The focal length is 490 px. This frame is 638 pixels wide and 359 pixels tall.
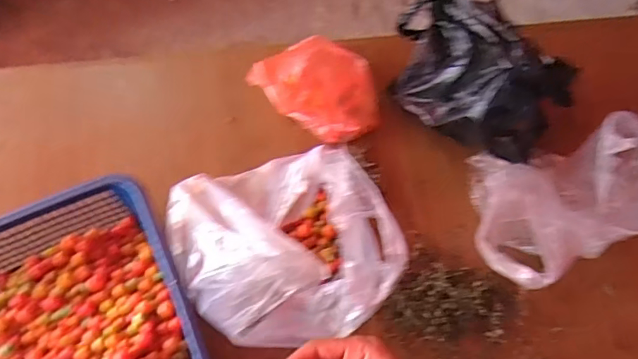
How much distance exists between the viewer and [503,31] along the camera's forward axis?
57.3 cm

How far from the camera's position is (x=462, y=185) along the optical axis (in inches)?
28.90

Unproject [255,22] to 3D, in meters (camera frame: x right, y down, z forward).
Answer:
(-0.242, -0.596, 1.892)

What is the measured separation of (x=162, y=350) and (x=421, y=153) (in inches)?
17.46

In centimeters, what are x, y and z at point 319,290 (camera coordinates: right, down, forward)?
(0.1, 13.3, 57.9)

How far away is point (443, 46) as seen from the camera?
0.70 m

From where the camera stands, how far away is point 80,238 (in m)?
0.65

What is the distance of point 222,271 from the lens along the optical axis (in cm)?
52.6

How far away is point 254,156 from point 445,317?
0.36 m

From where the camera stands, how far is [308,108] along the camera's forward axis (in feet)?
2.32

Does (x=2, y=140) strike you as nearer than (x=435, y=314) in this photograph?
No

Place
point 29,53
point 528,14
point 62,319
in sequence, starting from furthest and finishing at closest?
point 528,14 > point 29,53 > point 62,319

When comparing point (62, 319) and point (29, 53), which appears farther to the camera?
point (29, 53)

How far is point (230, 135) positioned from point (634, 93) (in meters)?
0.66

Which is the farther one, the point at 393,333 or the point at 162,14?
the point at 162,14

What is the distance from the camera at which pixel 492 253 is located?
0.53 meters

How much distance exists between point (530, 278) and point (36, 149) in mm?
698

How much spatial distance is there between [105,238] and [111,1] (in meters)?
1.45

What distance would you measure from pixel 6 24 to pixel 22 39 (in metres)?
0.08

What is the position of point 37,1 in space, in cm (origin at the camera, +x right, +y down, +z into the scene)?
(-100.9, -63.6, 177.0)

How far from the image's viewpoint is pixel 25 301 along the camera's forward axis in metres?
0.61

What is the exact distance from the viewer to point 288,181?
0.52 metres

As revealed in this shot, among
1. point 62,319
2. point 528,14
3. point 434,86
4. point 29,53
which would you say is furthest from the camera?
point 528,14
